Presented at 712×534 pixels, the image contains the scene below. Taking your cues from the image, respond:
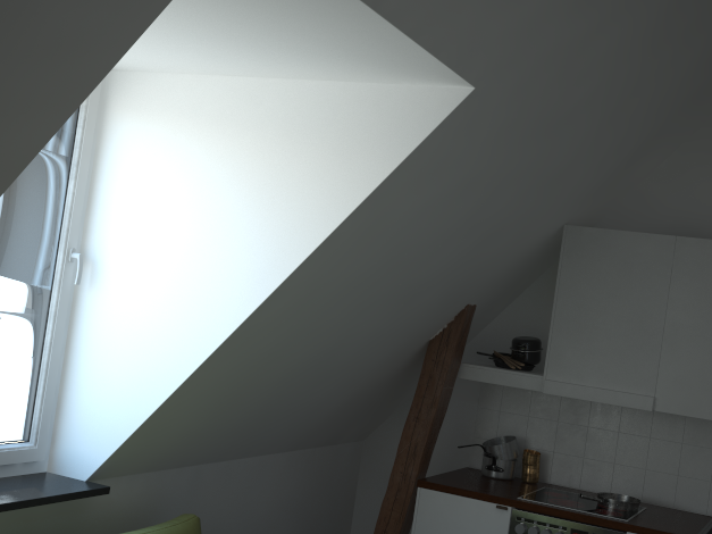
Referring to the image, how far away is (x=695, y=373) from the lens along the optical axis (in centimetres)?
495

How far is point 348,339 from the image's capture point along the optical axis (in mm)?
4640

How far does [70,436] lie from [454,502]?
79.6 inches

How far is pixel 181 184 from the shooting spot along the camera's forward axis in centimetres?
398

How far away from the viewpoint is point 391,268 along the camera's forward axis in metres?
4.29

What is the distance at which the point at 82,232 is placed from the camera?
4.17 m

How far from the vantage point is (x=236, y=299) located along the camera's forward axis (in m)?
3.82

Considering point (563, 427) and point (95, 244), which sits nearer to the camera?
point (95, 244)

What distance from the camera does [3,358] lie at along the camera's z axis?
25.0 metres

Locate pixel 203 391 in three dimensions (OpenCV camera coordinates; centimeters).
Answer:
(-60, 50, 407)

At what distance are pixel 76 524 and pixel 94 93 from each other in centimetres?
170

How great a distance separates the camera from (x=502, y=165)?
4.15m

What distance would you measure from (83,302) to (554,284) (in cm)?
279

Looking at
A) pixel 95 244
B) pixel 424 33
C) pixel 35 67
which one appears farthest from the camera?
pixel 95 244

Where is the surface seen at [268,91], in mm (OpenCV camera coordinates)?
(-325, -658, 3838)

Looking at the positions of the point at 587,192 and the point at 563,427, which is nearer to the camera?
the point at 587,192

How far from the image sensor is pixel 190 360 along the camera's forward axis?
3.88 metres

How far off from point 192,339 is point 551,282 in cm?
260

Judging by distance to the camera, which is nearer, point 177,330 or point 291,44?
point 291,44

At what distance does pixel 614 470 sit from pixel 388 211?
100 inches

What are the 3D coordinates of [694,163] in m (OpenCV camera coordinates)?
(1.89, -0.58, 5.50)

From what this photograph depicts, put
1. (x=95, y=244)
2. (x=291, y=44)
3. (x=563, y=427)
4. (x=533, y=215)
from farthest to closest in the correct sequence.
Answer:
(x=563, y=427) > (x=533, y=215) > (x=95, y=244) > (x=291, y=44)

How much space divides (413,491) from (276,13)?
3202mm
